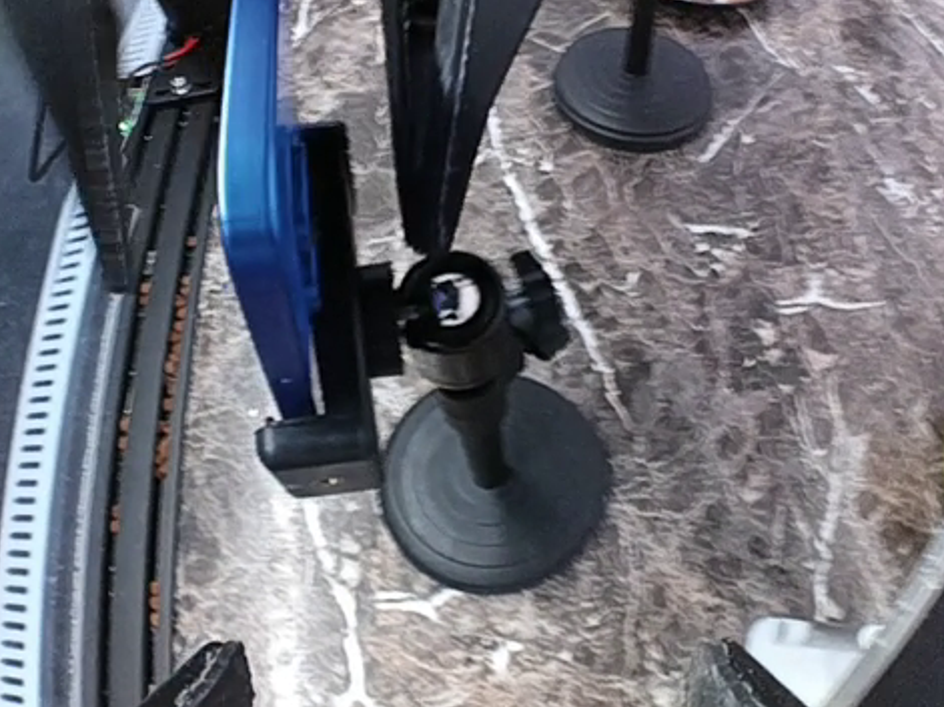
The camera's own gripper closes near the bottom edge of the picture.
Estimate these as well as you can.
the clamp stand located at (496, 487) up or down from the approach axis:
Down.
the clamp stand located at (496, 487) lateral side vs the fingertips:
Right.
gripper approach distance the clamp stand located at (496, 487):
19.5 centimeters.
